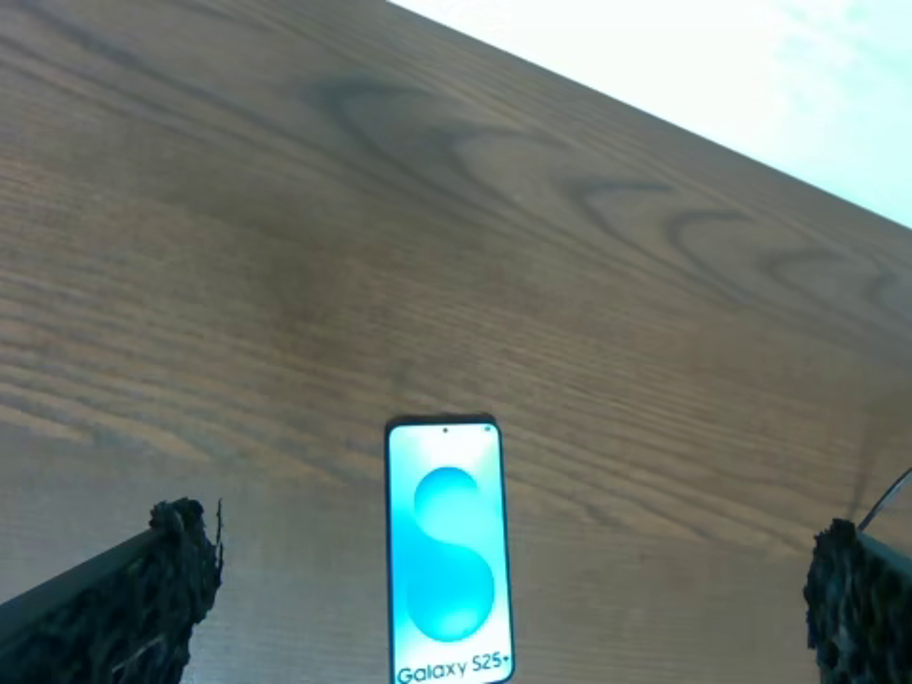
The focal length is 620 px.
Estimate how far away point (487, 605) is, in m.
0.375
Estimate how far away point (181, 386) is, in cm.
34.5
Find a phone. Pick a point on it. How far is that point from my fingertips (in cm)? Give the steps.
Where the fingertips would meet: at (506, 561), depth ≈ 9.5 cm
Phone: at (445, 500), depth ≈ 38.1 cm
Forward = object depth − fingertip depth = 38.1 − 9.5 = 28.6 cm
Right of the fingertips ≈ -4.0 cm
Down from the fingertips ≈ 6.4 cm
Distance = √(forward² + right² + down²) = √(28.6² + (-4.0)² + 6.4²) = 29.6 cm
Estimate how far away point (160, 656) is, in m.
0.085
